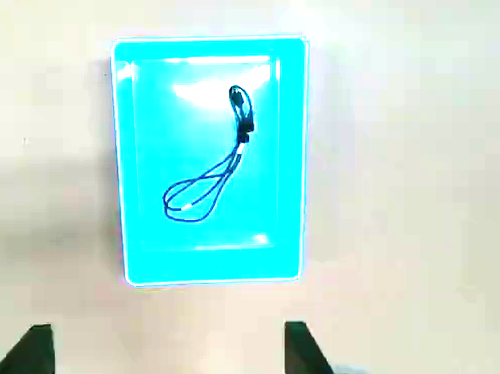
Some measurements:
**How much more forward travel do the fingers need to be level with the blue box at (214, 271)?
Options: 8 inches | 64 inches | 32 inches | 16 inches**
16 inches

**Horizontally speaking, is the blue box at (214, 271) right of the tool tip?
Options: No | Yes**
Yes

